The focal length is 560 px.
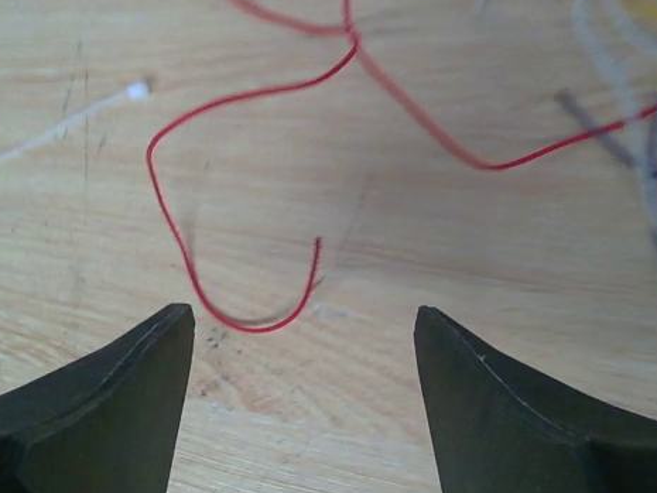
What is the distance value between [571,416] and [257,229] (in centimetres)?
16.0

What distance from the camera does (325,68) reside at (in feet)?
0.719

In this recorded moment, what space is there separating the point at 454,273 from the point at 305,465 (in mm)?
90

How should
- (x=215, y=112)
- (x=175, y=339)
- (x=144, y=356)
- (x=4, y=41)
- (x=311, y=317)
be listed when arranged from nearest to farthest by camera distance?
(x=144, y=356), (x=175, y=339), (x=311, y=317), (x=215, y=112), (x=4, y=41)

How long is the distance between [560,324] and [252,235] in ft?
0.385

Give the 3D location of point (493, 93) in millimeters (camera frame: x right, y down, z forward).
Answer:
(59, -55, 200)

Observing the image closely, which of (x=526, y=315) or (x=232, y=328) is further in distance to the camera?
(x=232, y=328)

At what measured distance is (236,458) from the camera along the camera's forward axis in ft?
0.699

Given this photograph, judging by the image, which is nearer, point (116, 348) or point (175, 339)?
point (116, 348)

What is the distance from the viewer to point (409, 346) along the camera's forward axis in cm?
19.9

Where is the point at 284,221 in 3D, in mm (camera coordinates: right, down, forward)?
(-17, -10, 218)

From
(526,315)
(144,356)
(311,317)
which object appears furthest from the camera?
(311,317)

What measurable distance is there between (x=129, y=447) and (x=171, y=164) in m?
0.156

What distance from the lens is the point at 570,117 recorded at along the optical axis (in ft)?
0.629

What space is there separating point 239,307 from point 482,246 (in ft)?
0.313

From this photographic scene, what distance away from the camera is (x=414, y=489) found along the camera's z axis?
0.636ft

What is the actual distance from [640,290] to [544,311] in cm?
3.0

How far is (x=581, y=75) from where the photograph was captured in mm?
192

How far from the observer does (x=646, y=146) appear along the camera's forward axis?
184 mm

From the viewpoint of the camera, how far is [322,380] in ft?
0.679

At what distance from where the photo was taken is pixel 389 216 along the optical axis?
0.677 feet

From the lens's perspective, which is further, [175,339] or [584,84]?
[584,84]

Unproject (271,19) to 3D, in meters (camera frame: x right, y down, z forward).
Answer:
(-0.023, -0.094, 0.228)
